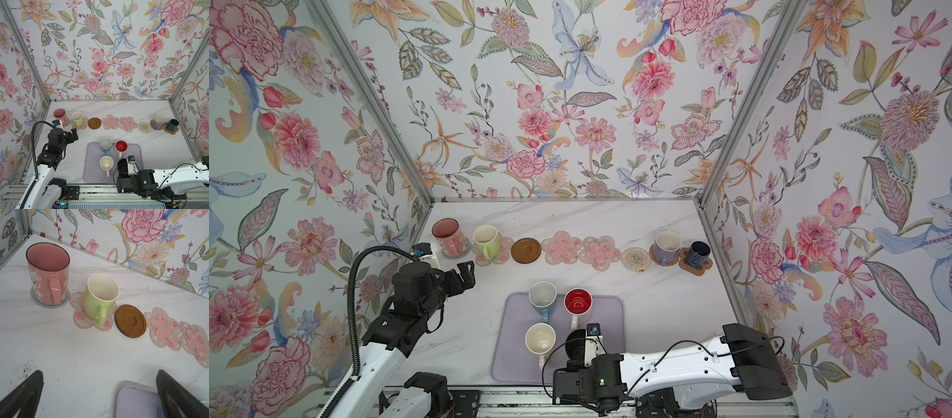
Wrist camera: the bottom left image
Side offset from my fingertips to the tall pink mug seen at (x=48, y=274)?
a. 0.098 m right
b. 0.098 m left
b.
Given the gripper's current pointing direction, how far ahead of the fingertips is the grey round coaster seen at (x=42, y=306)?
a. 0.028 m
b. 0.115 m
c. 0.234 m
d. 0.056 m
c.
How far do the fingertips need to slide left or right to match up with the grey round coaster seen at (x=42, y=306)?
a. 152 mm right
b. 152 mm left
b.
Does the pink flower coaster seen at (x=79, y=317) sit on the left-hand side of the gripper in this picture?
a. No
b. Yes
b.
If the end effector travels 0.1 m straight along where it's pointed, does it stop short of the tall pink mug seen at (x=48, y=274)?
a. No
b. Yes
b.
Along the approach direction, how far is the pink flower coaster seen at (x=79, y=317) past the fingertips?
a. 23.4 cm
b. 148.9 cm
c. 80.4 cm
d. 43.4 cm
a.
